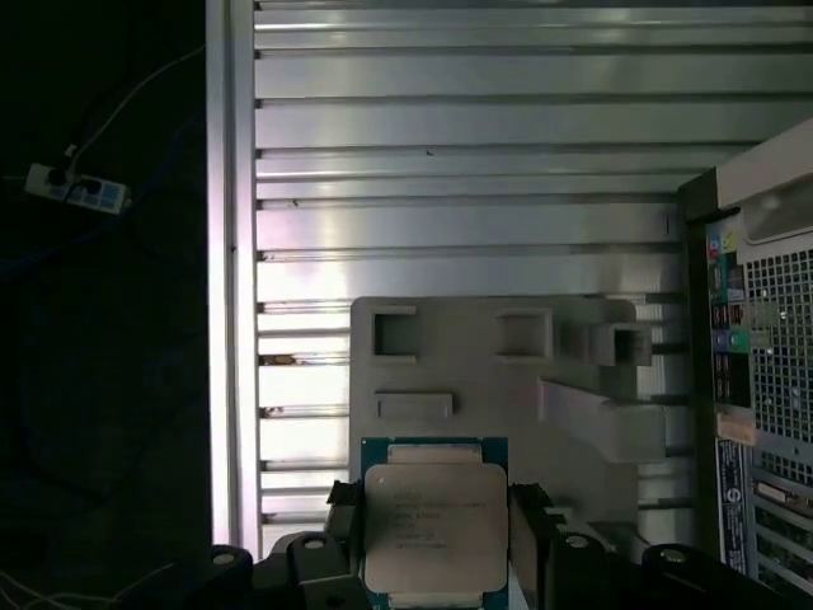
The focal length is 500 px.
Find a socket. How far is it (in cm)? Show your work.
Position in the image: (111, 197)
Edge pixels: (27, 176), (129, 202)
Apparent size = √((129 − 27)² + (202 − 176)²) = 105 px
True size ≈ 24.2 cm
Distance from the camera = focal length × true size ÷ apparent size = 500 × 24.2 ÷ 105 = 115.2 cm
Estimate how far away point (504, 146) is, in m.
0.39
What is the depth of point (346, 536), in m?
0.12
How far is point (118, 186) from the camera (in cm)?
118.3
